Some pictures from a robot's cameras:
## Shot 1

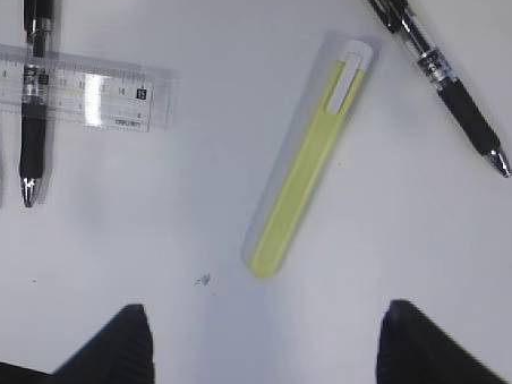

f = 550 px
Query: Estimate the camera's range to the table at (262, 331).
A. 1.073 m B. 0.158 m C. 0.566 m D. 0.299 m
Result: D. 0.299 m
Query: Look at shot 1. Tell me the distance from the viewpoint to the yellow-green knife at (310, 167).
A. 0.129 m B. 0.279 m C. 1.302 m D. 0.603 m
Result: B. 0.279 m
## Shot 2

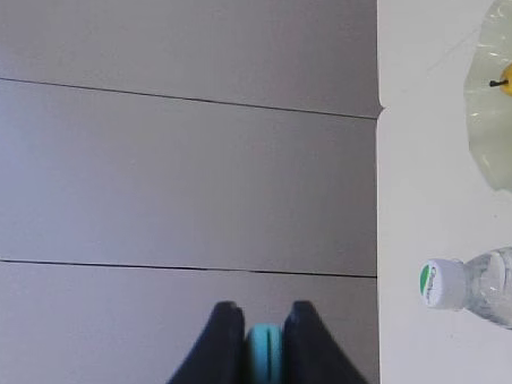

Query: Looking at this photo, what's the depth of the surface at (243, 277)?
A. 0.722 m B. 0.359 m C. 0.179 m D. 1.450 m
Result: D. 1.450 m
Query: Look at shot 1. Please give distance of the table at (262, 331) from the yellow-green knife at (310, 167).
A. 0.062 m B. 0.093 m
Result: B. 0.093 m
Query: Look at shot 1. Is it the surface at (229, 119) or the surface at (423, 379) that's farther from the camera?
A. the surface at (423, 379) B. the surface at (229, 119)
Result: B. the surface at (229, 119)
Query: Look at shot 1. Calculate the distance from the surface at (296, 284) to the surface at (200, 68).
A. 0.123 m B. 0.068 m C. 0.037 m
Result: A. 0.123 m
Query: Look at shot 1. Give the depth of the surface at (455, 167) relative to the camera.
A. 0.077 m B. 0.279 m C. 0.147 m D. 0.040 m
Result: B. 0.279 m
